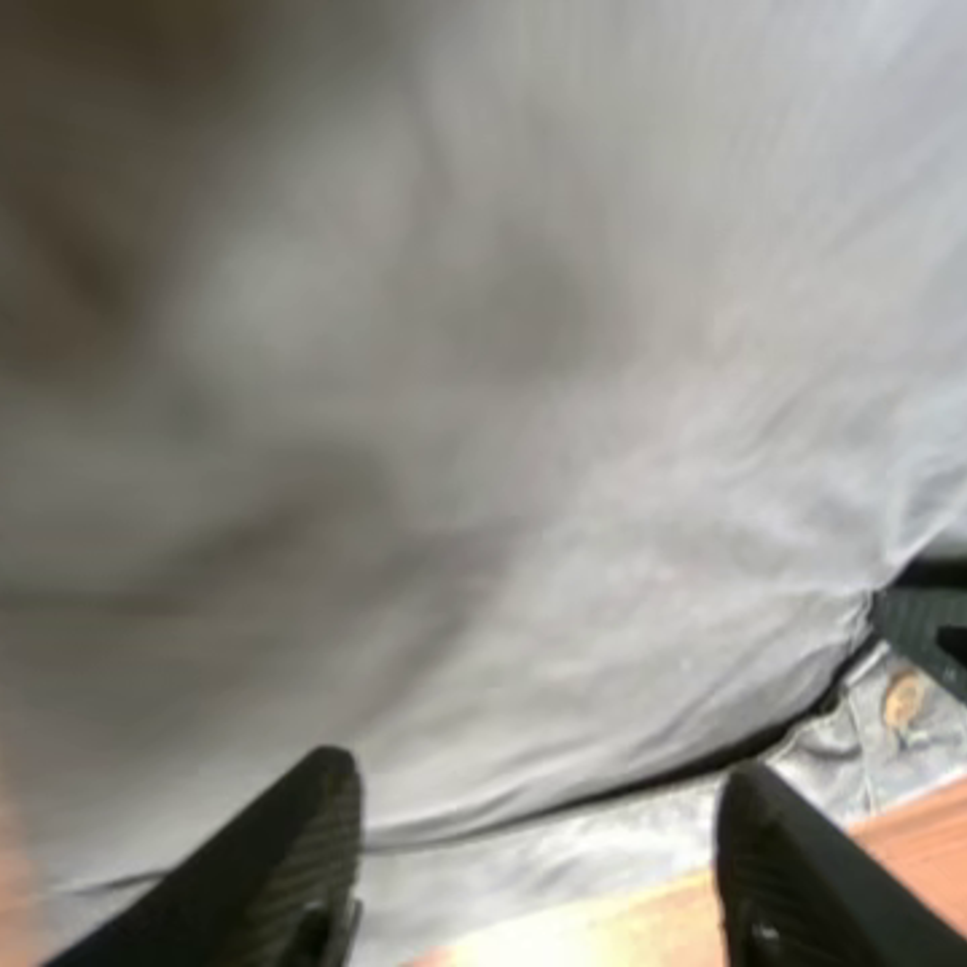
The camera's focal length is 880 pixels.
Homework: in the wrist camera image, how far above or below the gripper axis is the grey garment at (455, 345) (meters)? Roughly 0.023 metres up.
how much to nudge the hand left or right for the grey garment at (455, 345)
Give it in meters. From here, 0.016 metres to the left.
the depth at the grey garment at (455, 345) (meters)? 0.165 metres or so.
